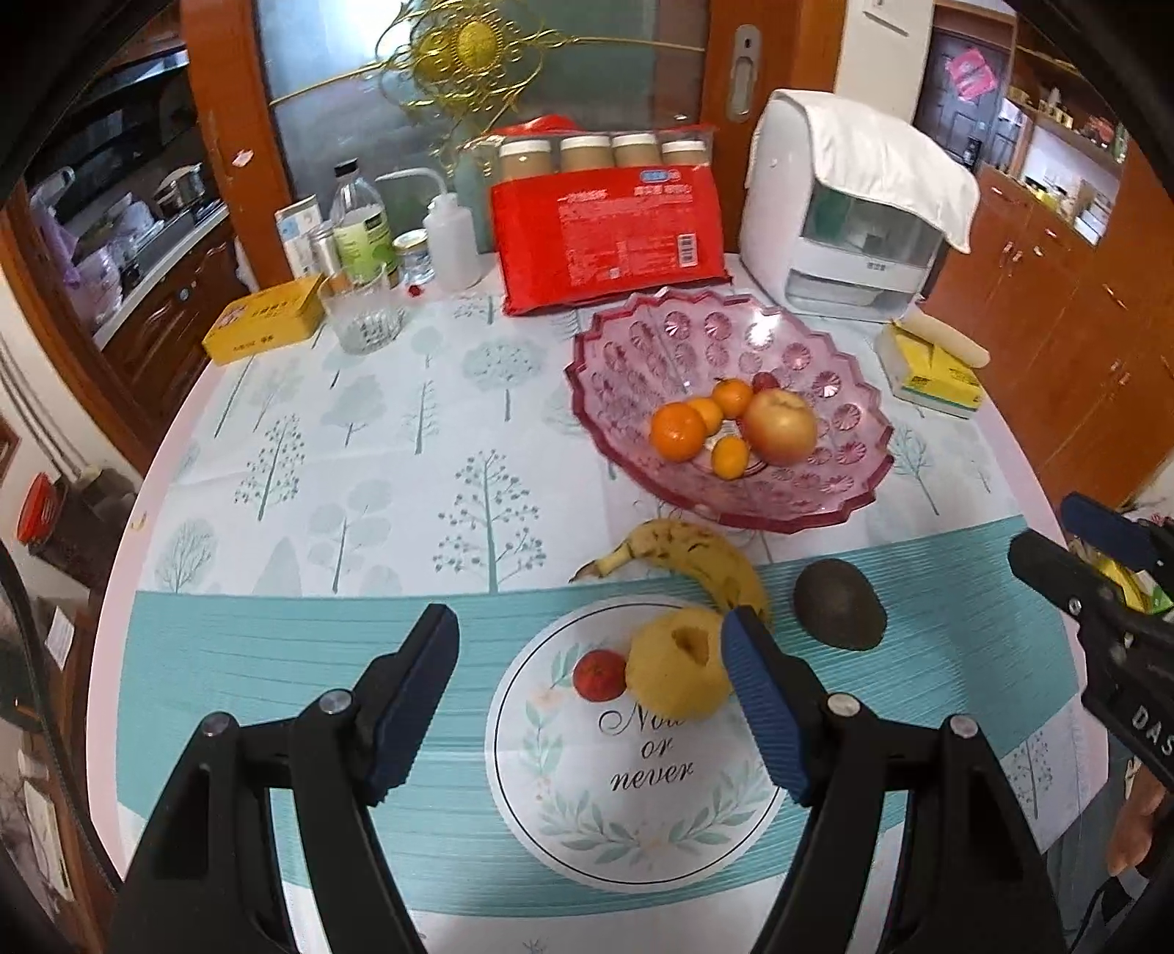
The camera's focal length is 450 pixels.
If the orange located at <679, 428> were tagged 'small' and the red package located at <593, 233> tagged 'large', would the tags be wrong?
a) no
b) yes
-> a) no
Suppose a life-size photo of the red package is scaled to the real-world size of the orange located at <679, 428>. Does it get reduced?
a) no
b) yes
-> b) yes
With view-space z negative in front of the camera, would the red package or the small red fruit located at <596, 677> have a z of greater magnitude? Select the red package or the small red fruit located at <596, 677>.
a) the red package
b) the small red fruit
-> a) the red package
